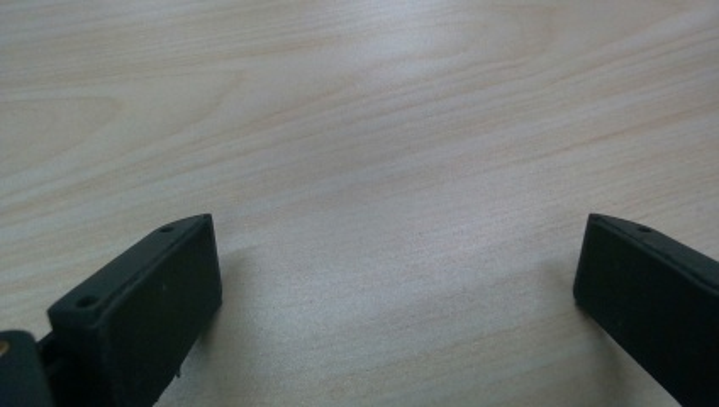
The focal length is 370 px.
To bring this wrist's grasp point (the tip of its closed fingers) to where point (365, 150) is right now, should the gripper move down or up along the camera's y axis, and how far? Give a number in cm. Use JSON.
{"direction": "up", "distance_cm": 2.7}

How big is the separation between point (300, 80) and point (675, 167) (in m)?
0.14

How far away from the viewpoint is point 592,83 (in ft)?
0.48

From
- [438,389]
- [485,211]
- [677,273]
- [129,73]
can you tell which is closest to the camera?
[677,273]

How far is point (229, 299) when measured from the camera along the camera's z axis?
0.363 ft

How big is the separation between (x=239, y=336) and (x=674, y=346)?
10.2 centimetres

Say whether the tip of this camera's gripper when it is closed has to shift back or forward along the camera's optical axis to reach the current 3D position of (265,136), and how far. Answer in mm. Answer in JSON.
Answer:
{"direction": "forward", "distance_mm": 19}

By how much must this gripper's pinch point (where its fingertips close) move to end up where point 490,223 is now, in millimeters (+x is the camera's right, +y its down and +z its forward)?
(34, -1, 8)

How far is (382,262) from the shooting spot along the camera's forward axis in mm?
116

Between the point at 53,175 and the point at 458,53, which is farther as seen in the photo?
the point at 458,53

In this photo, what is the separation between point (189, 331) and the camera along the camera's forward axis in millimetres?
77

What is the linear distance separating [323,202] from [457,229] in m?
0.04

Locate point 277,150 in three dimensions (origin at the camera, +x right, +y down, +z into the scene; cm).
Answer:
(-2.9, -1.9, 13.1)

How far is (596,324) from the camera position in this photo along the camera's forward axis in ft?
0.32

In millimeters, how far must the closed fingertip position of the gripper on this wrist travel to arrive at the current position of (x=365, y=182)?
21

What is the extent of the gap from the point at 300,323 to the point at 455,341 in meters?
0.05

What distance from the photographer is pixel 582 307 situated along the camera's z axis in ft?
0.35

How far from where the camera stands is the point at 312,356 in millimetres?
105

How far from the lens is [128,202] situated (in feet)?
0.40

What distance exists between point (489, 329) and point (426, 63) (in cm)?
10.2

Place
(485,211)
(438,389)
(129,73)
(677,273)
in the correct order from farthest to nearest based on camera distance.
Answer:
(129,73)
(485,211)
(438,389)
(677,273)

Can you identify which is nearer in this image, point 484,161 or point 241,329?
point 241,329

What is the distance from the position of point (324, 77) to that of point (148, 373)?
0.378ft

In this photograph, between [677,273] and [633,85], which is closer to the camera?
[677,273]

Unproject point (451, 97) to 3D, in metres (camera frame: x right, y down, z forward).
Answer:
(0.035, -0.041, 0.141)

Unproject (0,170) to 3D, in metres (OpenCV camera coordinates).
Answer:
(-0.123, -0.011, 0.125)

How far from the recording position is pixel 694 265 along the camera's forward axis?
0.07m
